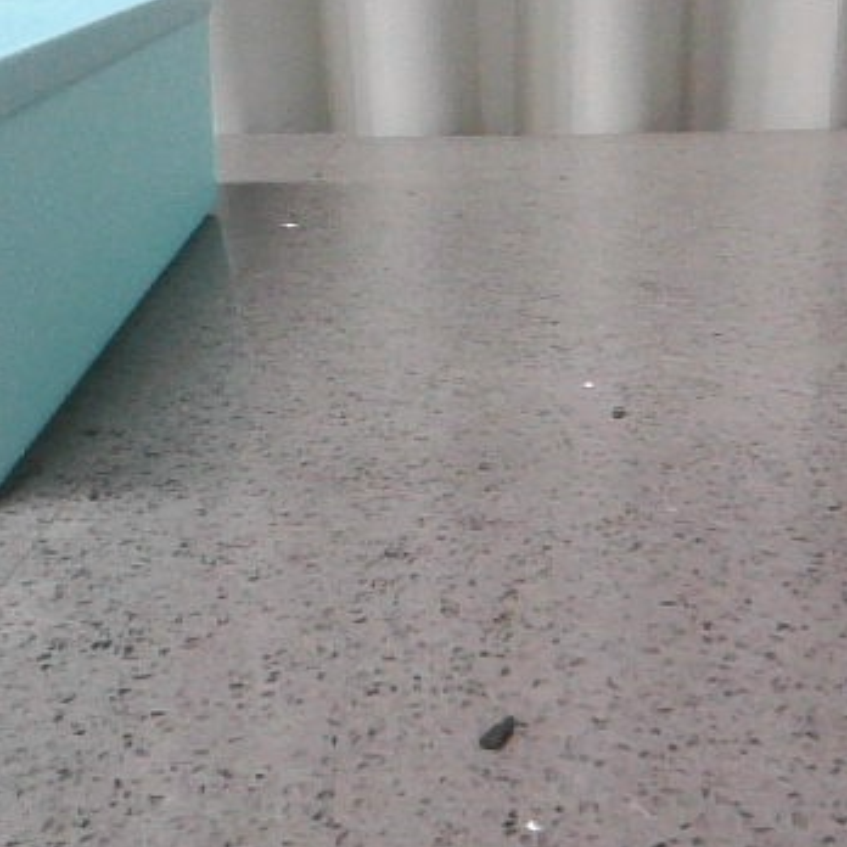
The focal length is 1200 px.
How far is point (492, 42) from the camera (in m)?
0.767
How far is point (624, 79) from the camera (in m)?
0.712
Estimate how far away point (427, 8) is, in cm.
70.4
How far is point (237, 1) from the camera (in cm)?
71.9
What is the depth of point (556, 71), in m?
0.757
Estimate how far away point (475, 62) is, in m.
0.759
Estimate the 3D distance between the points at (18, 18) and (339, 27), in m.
0.280
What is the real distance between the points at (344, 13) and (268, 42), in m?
0.050
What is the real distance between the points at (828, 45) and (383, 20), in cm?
26.2
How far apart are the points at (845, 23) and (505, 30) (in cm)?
21.4
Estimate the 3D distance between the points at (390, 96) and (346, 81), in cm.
7.3
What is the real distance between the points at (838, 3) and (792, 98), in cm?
5.8
